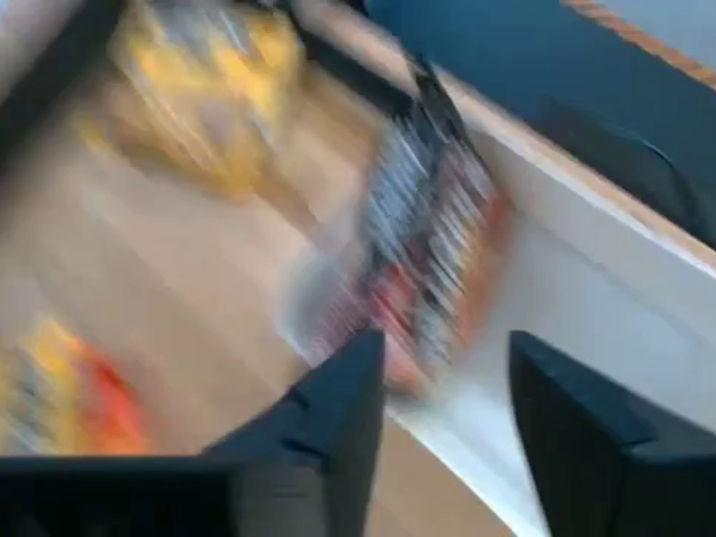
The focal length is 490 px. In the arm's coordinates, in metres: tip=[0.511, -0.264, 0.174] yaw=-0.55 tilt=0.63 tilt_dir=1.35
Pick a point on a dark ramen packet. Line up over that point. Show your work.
Dark ramen packet: pixel (422, 245)
Spot straight below the gripper: (489, 370)
Offset right in the picture ≈ -0.018 m
Offset up in the picture ≈ 0.045 m
Picture right, in the arm's axes = (cos(yaw), sin(yaw)) = (cos(-0.55), sin(-0.55)) = (0.853, -0.523)
Picture up, in the arm's axes = (-sin(yaw), cos(yaw)) = (0.523, 0.853)
Move = offset right × picture right + offset up × picture up = -0.018 × (0.853, -0.523) + 0.045 × (0.523, 0.853) = (0.008, 0.048) m
Target = tip + move = (0.511, -0.264) + (0.008, 0.048) = (0.519, -0.216) m
Length of the move = √(0.008² + 0.048²) = 0.049 m
Already lined up (within 0.02 m)? 0.049 ≥ 0.02, so no
